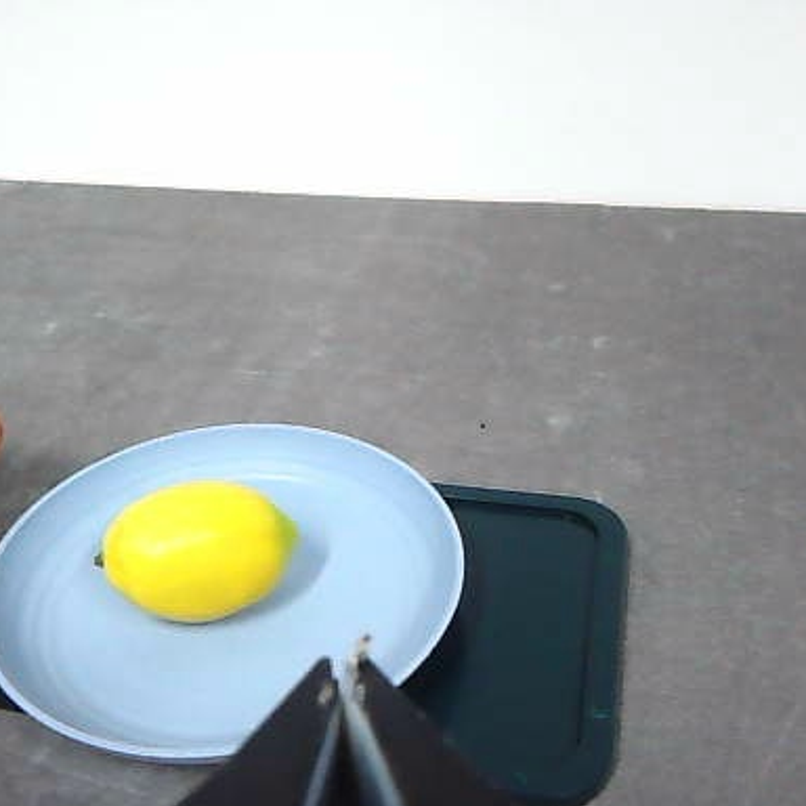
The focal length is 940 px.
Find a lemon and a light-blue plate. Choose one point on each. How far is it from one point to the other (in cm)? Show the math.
Lemon: at (196, 550), depth ≈ 36.3 cm
Light-blue plate: at (122, 681), depth ≈ 37.4 cm
Difference across the image ≈ 6.0 cm
Depth difference = 37.4 - 36.3 = 1.1 cm
Distance = √(difference across the image² + depth difference²) = √(6.0² + 1.1²) = 6.1 cm
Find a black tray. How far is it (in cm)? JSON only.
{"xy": [519, 683], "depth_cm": 36.9}
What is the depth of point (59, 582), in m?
0.412
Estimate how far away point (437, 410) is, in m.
0.525
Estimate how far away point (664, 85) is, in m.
0.658
